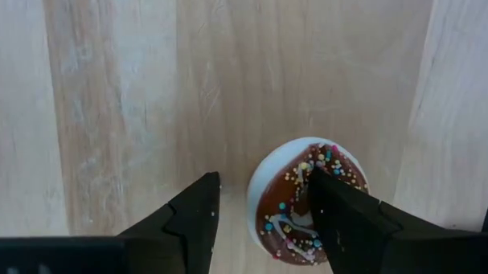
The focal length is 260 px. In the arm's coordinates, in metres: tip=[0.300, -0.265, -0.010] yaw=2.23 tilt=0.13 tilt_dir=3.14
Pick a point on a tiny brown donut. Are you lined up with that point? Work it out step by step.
Tiny brown donut: pixel (300, 206)
Spot straight below the gripper: (261, 177)
Error right in the image ≈ 0.011 m
Error up in the image ≈ -0.005 m
Image right, in the arm's axes = (cos(yaw), sin(yaw)) = (cos(2.23), sin(2.23)) = (-0.612, 0.790)
Image up, in the arm's axes = (-sin(yaw), cos(yaw)) = (-0.790, -0.612)
Move = error right * image right + error up * image up = 0.011 * (-0.612, 0.790) + (-0.005) * (-0.790, -0.612) = (-0.003, 0.012) m
New position = tip + move = (0.300, -0.265) + (-0.003, 0.012) = (0.297, -0.253) m
Distance to move = sqrt((-0.003)^2 + 0.012^2) = 0.012 m
Lined up (within 0.02 m)? 0.012 < 0.02, so yes
